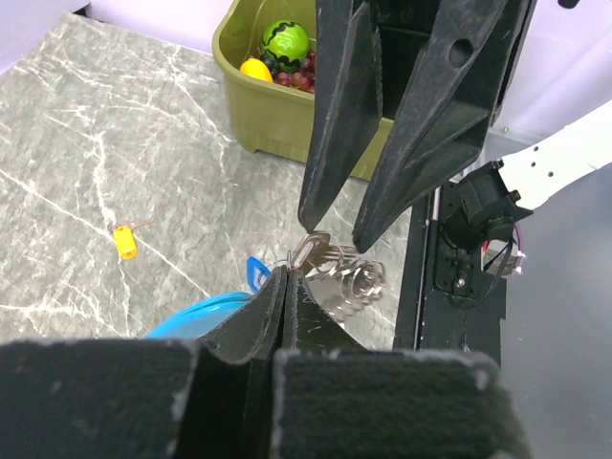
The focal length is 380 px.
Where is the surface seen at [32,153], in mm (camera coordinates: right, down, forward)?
(-407, -117, 552)

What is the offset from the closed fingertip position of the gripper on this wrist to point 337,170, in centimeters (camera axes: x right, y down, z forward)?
(2.0, -4.5, 1.6)

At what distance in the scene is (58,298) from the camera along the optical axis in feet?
1.53

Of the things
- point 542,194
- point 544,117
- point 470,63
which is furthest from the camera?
point 544,117

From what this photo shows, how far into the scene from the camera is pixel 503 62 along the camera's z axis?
5.33 inches

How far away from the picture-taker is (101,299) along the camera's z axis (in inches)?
18.59

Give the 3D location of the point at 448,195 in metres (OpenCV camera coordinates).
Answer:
(0.238, -0.060, 0.616)

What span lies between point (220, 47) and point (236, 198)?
8.18 inches

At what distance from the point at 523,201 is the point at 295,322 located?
1.464ft

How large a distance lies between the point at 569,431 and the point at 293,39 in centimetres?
69.1

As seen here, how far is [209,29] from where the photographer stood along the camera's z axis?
2.351 feet

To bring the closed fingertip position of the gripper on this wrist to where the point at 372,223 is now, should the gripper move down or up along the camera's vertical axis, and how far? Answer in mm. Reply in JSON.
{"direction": "up", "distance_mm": 21}

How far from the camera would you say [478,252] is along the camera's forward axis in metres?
0.57

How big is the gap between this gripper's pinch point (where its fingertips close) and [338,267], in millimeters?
30

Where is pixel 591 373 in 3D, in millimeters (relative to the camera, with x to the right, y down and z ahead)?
(405, 200, 524)

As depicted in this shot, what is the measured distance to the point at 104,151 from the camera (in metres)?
0.57

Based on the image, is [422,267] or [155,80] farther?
[155,80]

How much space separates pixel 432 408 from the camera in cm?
3.1

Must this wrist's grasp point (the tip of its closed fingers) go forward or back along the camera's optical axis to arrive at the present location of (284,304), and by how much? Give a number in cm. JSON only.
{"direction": "back", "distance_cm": 4.3}

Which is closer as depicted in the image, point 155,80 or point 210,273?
point 210,273

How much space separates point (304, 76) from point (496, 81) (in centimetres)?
51.7

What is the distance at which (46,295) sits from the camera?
1.525 ft

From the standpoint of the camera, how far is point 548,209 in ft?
2.13

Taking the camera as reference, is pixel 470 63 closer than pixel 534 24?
Yes

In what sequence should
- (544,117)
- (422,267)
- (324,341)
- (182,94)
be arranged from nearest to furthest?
(324,341) < (422,267) < (182,94) < (544,117)

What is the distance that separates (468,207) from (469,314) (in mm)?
158
